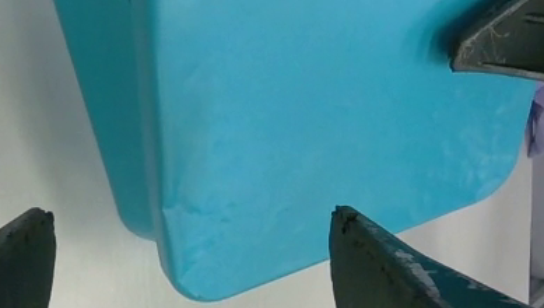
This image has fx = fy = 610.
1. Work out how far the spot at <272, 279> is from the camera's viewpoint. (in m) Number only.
0.257
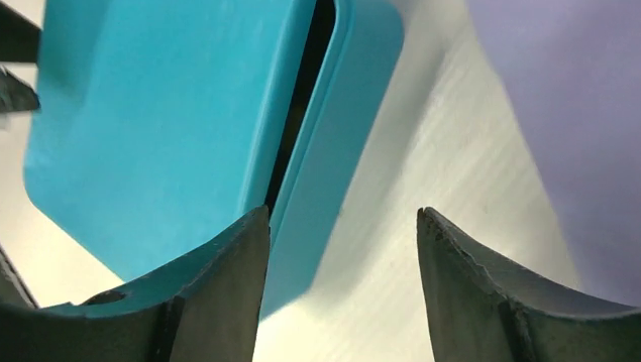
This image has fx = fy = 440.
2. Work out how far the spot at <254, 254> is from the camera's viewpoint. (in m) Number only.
0.125
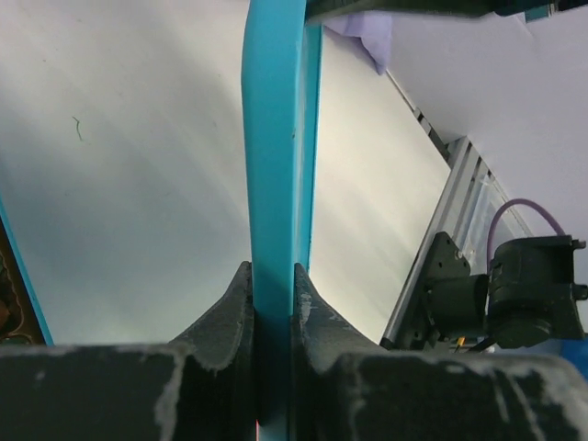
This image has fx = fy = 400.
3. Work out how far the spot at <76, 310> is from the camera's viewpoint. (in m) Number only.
0.228
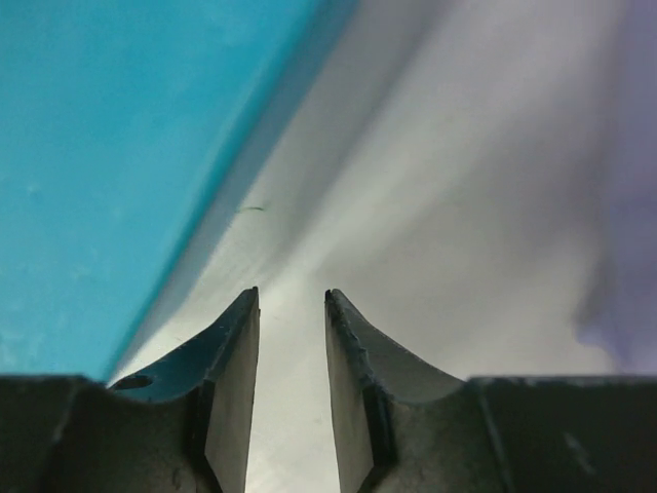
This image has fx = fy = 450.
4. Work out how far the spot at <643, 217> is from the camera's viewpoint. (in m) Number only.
0.181
